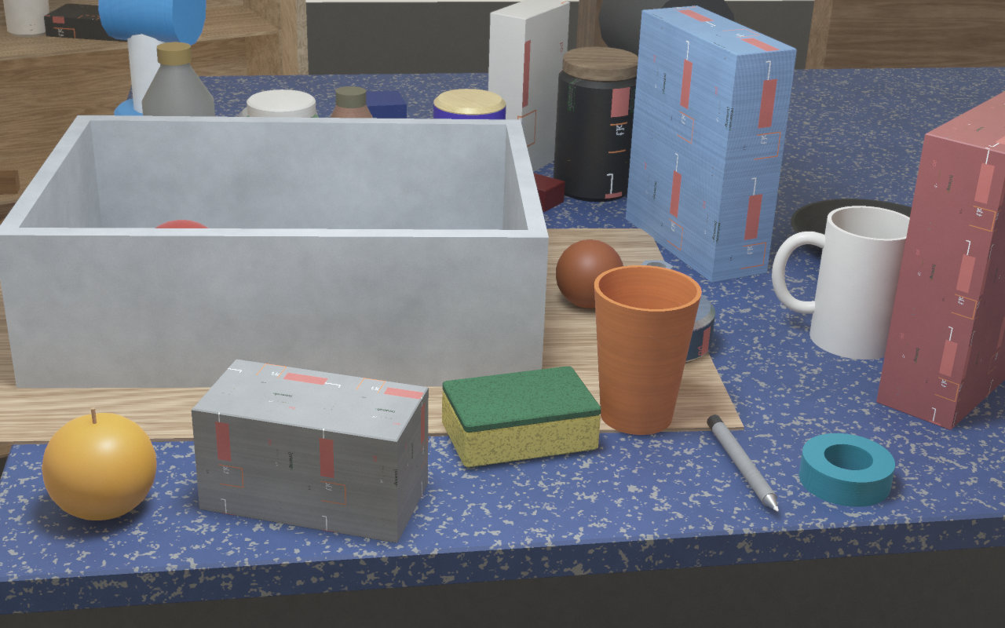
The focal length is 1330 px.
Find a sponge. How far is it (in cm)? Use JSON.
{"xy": [520, 416], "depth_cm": 88.1}
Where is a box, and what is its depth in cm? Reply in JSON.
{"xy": [312, 449], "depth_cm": 79.6}
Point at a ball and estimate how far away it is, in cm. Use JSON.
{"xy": [584, 270], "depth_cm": 107.2}
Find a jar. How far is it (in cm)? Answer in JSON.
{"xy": [595, 122], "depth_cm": 128.6}
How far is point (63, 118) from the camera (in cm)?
233.4
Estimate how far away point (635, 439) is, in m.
0.928
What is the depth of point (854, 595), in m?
2.067
